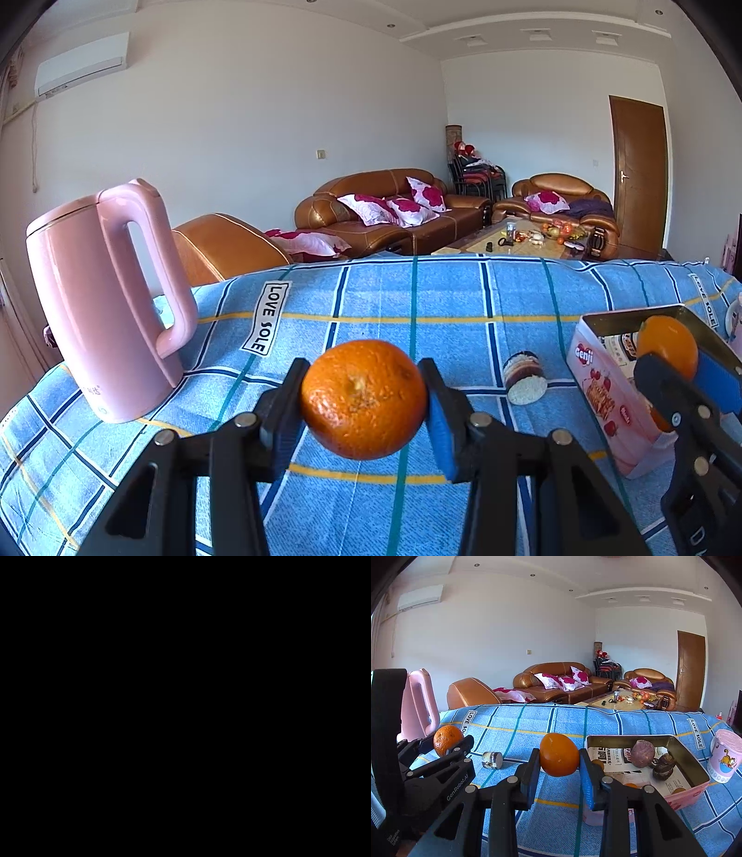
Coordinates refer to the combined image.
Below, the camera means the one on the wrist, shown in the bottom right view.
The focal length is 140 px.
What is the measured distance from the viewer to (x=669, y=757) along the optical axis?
0.653 ft

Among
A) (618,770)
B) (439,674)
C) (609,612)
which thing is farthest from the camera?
(609,612)

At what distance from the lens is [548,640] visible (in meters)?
2.80

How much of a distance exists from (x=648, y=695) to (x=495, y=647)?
8.156ft

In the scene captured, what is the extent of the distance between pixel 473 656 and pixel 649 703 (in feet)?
8.70

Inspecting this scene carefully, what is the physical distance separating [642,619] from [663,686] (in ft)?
6.96

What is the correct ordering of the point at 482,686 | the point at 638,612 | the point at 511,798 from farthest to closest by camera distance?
1. the point at 638,612
2. the point at 482,686
3. the point at 511,798

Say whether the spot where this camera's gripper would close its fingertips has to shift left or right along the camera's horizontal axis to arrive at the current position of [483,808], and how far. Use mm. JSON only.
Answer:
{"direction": "left", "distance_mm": 44}

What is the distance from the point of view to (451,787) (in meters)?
0.07

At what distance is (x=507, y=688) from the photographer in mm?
2445

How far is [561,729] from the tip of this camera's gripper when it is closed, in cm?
18.2

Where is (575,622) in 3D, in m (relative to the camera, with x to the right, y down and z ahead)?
(0.472, -2.505, 3.233)

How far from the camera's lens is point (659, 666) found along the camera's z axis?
302.7 cm

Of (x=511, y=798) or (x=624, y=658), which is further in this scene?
(x=624, y=658)

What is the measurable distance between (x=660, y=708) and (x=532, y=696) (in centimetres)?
258.2

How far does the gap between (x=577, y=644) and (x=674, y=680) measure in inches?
113.60

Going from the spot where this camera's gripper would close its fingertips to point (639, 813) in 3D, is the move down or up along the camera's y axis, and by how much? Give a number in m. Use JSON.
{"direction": "down", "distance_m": 0.017}

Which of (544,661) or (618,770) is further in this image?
(544,661)

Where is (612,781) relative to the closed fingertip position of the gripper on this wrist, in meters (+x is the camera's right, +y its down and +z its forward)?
(0.031, 0.002, -0.057)

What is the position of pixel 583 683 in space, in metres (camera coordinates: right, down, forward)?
(0.532, -0.658, 2.876)

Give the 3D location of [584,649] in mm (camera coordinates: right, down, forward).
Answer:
(735, -1882, 3695)

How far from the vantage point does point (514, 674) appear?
97.45 inches

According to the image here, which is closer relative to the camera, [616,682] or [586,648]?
[616,682]

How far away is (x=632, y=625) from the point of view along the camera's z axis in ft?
10.30

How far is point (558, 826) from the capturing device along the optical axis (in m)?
0.14

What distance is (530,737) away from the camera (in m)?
0.31

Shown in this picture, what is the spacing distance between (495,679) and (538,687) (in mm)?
769
